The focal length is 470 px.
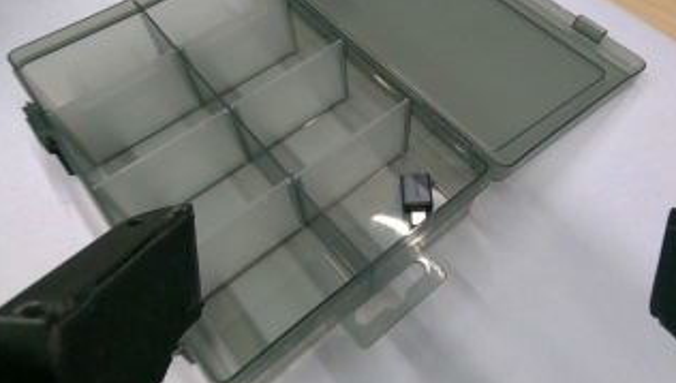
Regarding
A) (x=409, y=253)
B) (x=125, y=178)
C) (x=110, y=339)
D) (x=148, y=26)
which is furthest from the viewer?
(x=148, y=26)

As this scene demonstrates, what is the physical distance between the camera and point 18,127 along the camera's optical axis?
0.27 m

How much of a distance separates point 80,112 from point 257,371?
0.14 metres

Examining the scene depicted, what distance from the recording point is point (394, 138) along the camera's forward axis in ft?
0.72

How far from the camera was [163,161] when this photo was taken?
0.674ft

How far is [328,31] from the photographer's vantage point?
23.2 cm

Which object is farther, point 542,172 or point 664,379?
point 542,172

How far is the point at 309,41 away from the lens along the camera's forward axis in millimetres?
270

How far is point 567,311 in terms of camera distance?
0.20m

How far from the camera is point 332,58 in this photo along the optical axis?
228 mm

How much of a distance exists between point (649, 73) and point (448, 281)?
179mm

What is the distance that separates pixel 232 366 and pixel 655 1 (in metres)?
0.36

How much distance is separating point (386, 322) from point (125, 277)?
113mm

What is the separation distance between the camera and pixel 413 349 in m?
0.19

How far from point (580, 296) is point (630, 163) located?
0.08 metres

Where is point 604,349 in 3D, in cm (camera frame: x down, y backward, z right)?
(6.7, -18.7, 11.2)

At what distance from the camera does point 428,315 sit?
0.656 ft

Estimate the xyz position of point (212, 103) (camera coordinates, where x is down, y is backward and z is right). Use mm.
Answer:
(-43, -233, -60)

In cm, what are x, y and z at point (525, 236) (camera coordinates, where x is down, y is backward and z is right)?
(2.1, -21.4, 8.9)

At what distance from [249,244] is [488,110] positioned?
5.67 inches

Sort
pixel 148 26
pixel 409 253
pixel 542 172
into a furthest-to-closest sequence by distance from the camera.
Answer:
1. pixel 148 26
2. pixel 542 172
3. pixel 409 253

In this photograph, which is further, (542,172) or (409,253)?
(542,172)

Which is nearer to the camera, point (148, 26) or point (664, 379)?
point (664, 379)
